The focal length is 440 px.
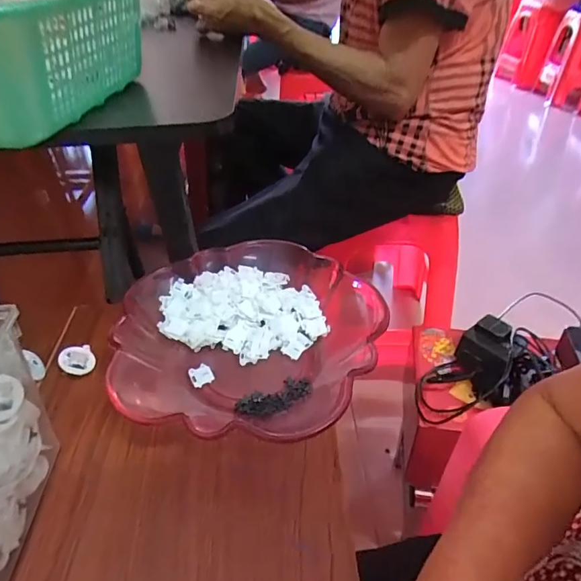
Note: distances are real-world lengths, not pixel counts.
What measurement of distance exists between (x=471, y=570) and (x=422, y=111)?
0.615 m

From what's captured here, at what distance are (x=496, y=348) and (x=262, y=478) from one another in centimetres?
41.3

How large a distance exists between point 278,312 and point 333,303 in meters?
0.060

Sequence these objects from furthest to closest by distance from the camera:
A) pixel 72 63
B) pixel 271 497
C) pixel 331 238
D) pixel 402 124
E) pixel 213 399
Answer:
pixel 331 238 → pixel 402 124 → pixel 72 63 → pixel 213 399 → pixel 271 497

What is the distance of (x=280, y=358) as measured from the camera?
446 mm

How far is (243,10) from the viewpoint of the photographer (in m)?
0.706

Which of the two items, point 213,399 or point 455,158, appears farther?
point 455,158

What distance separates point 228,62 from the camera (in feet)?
2.592

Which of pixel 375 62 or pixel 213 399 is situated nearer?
pixel 213 399

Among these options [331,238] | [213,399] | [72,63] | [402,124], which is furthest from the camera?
[331,238]

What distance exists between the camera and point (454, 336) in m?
0.717

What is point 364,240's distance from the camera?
0.811 metres

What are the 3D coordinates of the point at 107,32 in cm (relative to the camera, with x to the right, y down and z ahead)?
(-19.4, -27.2, 46.8)

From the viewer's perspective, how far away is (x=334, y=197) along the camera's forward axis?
751 mm

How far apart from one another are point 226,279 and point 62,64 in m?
0.305

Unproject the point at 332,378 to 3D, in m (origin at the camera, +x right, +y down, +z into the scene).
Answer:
(0.039, 0.081, 0.406)

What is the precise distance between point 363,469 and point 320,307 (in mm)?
585

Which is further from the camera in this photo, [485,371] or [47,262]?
[485,371]

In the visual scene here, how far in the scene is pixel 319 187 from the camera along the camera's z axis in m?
0.742

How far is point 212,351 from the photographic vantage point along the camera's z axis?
45.4cm

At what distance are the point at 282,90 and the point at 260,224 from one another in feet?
5.657

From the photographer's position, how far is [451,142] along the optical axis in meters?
0.705

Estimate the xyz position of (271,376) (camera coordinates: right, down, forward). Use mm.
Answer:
(-19, 83, 428)
